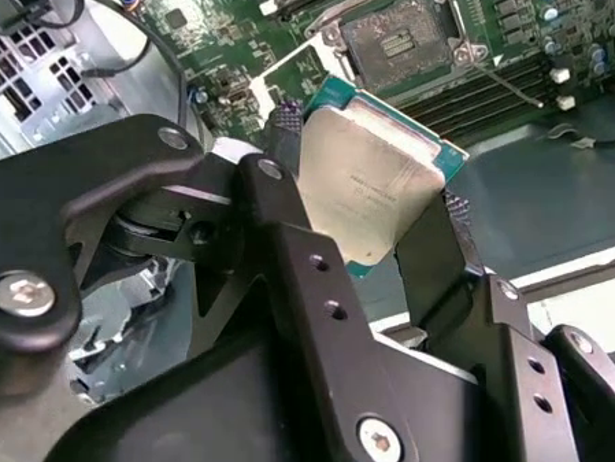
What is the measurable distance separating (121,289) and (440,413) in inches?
12.69

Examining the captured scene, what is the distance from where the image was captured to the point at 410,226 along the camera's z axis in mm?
154

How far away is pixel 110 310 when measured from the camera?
0.359 metres

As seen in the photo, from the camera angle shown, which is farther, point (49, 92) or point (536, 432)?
point (49, 92)

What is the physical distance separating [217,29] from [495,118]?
0.196m

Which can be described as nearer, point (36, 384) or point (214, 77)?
point (36, 384)

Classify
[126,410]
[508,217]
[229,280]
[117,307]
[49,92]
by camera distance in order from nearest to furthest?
[126,410], [229,280], [508,217], [49,92], [117,307]

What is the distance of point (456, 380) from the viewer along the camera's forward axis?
3.52 inches

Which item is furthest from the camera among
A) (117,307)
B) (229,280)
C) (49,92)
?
(117,307)

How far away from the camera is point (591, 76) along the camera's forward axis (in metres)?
0.350

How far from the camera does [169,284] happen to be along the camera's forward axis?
0.425m

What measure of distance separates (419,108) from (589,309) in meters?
0.168

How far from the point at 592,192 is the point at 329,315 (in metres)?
0.272

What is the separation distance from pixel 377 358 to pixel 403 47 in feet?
1.002

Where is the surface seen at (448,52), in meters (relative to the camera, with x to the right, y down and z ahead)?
(0.091, -0.114, 0.344)

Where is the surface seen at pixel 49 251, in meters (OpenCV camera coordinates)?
(-0.033, 0.003, 0.071)

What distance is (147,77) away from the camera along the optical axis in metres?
0.379

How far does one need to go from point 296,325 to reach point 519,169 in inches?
12.16

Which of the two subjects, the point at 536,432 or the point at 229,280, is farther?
the point at 229,280

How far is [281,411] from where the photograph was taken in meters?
0.070

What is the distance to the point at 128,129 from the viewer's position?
0.101 meters

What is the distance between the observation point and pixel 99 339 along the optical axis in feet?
1.158

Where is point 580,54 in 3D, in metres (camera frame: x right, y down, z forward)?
(0.176, -0.114, 0.342)
